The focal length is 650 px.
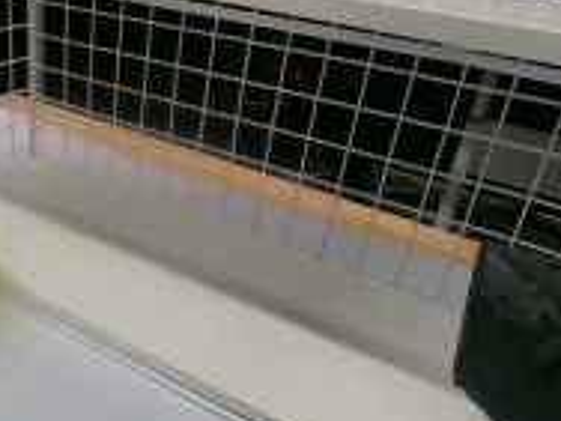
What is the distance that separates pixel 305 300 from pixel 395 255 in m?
0.118

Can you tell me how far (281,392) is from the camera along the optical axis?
1.059 ft

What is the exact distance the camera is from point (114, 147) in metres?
0.598

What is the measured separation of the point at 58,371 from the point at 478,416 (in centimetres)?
21.1

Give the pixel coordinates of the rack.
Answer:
(284, 82)

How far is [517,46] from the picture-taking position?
0.753ft

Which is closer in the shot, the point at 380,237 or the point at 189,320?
the point at 189,320

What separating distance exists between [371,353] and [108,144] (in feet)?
1.130

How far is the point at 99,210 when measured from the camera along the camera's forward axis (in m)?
0.464

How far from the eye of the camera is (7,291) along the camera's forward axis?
367mm

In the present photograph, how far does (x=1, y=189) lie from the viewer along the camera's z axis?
0.467 metres

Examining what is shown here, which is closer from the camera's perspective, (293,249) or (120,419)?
(120,419)

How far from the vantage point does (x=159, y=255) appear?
0.420m

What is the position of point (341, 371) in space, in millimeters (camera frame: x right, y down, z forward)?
(30, 84, 348)

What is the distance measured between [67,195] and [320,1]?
29.1 cm

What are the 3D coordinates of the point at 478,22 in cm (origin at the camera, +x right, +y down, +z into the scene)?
(6.2, -6.1, 23.3)

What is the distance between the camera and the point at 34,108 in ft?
1.672

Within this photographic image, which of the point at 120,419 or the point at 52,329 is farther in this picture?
the point at 52,329
